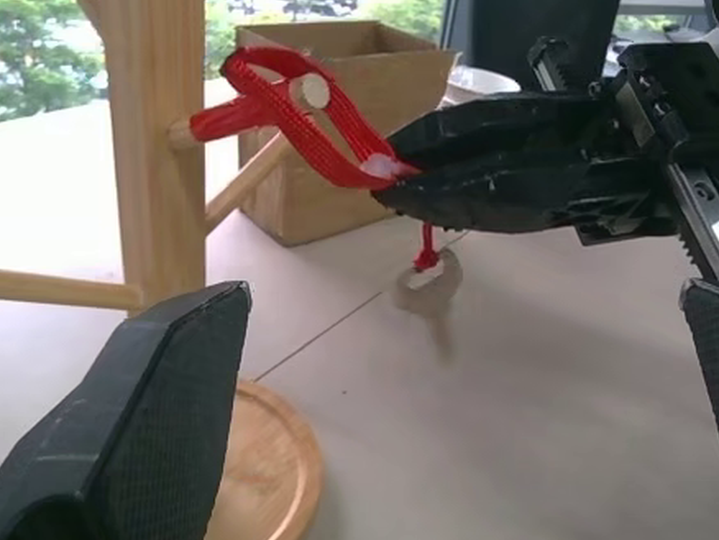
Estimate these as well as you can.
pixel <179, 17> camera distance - 16cm
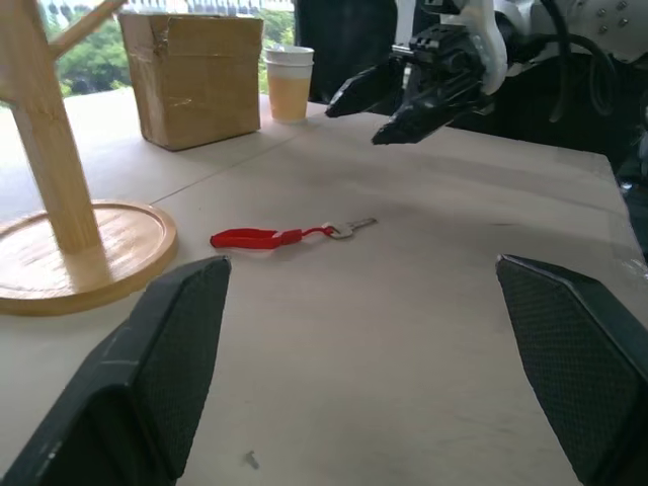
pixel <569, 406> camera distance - 7cm
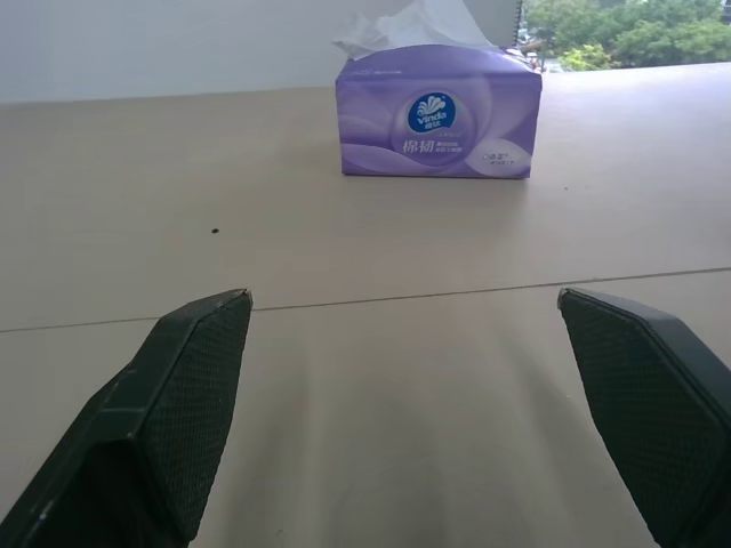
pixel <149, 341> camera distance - 7cm
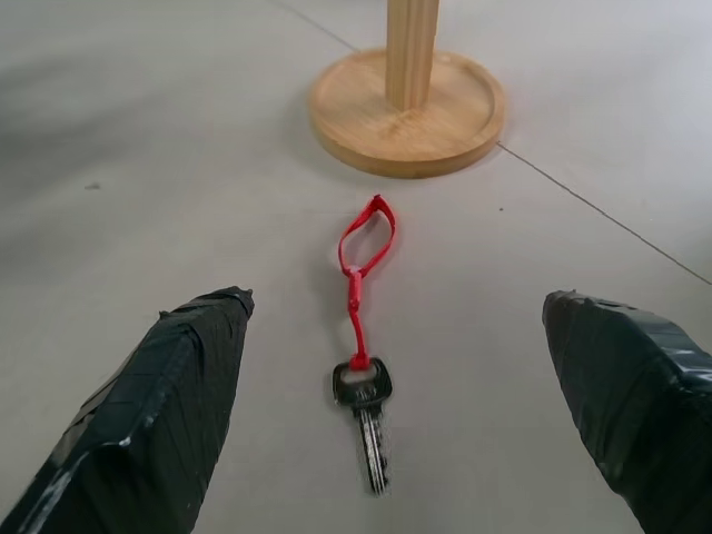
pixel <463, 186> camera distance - 25cm
